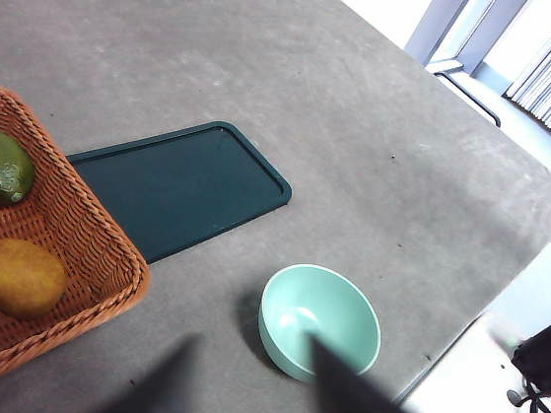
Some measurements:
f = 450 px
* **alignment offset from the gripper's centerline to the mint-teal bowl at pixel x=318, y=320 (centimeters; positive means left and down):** -7, +17
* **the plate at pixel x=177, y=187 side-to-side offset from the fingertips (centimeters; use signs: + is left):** +9
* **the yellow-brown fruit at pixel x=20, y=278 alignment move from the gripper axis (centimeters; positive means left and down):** +18, +8
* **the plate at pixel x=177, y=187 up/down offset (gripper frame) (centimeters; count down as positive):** +6
